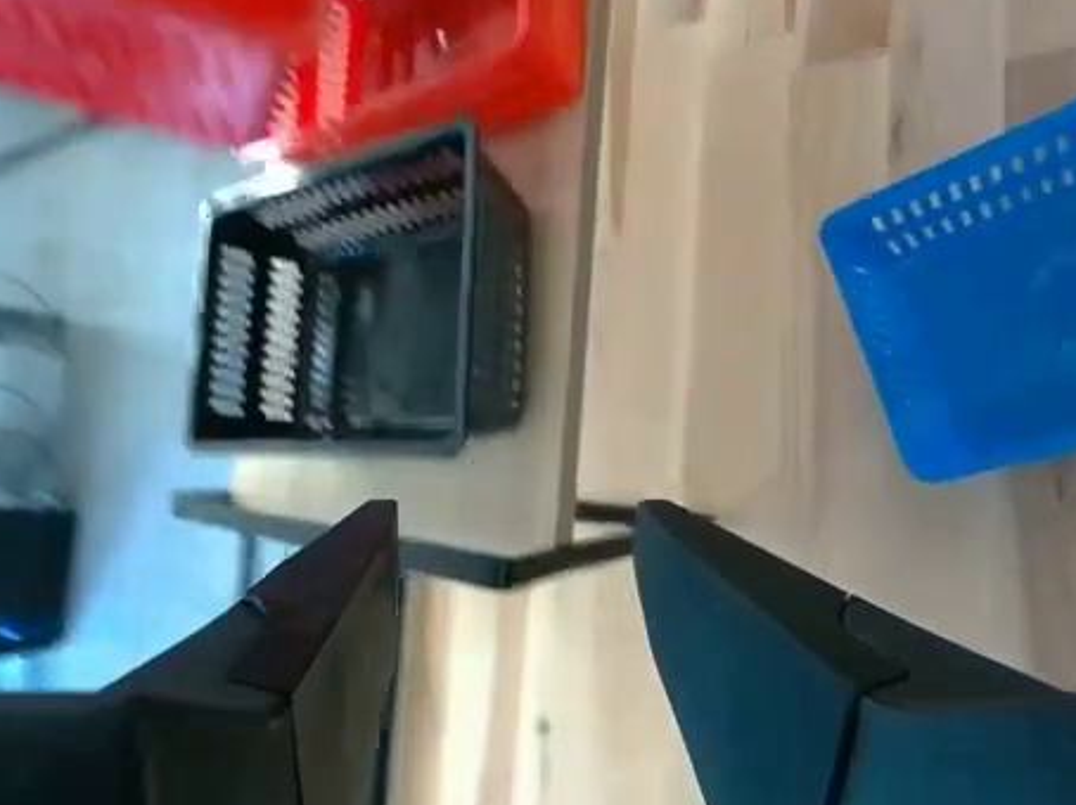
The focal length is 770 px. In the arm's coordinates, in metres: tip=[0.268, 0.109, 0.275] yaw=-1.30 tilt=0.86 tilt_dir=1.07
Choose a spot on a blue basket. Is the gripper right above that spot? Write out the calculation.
Blue basket: pixel (1020, 263)
Spot straight below the gripper: (923, 553)
Gap right in the picture ≈ 0.050 m
Gap up in the picture ≈ 0.118 m
Picture right, in the arm's axes = (cos(yaw), sin(yaw)) = (cos(-1.30), sin(-1.30)) = (0.267, -0.964)
Picture up, in the arm's axes = (-sin(yaw), cos(yaw)) = (0.964, 0.267)
Move = gap right · picture right + gap up · picture up = 0.050 · (0.267, -0.964) + 0.118 · (0.964, 0.267) = (0.127, -0.017) m
Target = tip + move = (0.268, 0.109) + (0.127, -0.017) = (0.395, 0.092) m
Length of the move = √(0.127² + (-0.017)²) = 0.128 m
Lined up (within 0.02 m)? 0.128 ≥ 0.02, so no
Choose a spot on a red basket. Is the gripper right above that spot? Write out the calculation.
Red basket: pixel (494, 69)
Spot straight below the gripper: (923, 553)
Gap right in the picture ≈ -0.084 m
Gap up in the picture ≈ 0.171 m
Picture right, in the arm's axes = (cos(yaw), sin(yaw)) = (cos(-1.30), sin(-1.30)) = (0.267, -0.964)
Picture up, in the arm's axes = (-sin(yaw), cos(yaw)) = (0.964, 0.267)
Move = gap right · picture right + gap up · picture up = -0.084 · (0.267, -0.964) + 0.171 · (0.964, 0.267) = (0.142, 0.127) m
Target = tip + move = (0.268, 0.109) + (0.142, 0.127) = (0.410, 0.236) m
Length of the move = √(0.142² + 0.127²) = 0.191 m
Lined up (within 0.02 m)? 0.191 ≥ 0.02, so no
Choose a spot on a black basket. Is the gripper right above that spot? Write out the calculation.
Black basket: pixel (368, 263)
Spot straight below the gripper: (923, 553)
Gap right in the picture ≈ -0.181 m
Gap up in the picture ≈ 0.131 m
Picture right, in the arm's axes = (cos(yaw), sin(yaw)) = (cos(-1.30), sin(-1.30)) = (0.267, -0.964)
Picture up, in the arm's axes = (-sin(yaw), cos(yaw)) = (0.964, 0.267)
Move = gap right · picture right + gap up · picture up = -0.181 · (0.267, -0.964) + 0.131 · (0.964, 0.267) = (0.078, 0.209) m
Target = tip + move = (0.268, 0.109) + (0.078, 0.209) = (0.346, 0.318) m
Length of the move = √(0.078² + 0.209²) = 0.223 m
Lined up (within 0.02 m)? 0.223 ≥ 0.02, so no
